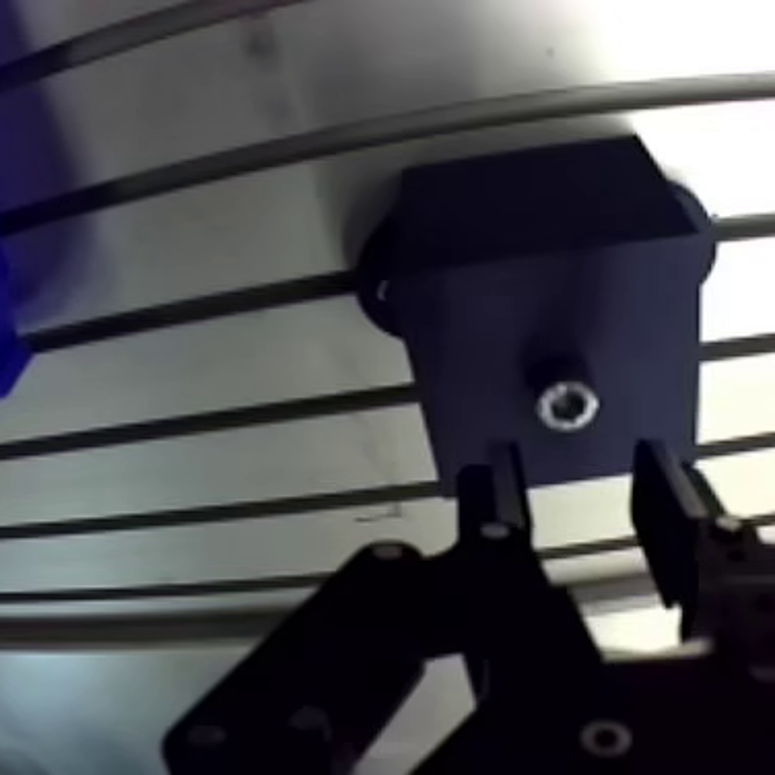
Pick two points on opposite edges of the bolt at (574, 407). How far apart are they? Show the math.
Real size ≈ 1.6 cm
Edges: (536, 407), (598, 407)
Size in pixels = 598 - 536 = 62 px
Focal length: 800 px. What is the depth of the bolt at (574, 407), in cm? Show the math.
Depth = focal length * real size / size in pixels = 800 * 1.6 / 62 = 20.6 cm
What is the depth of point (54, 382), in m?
0.290
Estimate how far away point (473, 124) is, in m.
0.234
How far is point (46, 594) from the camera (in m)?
0.382
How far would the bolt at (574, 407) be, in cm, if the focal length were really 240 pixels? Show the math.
Depth = focal length * real size / size in pixels = 240 * 1.6 / 62 = 6.2 cm
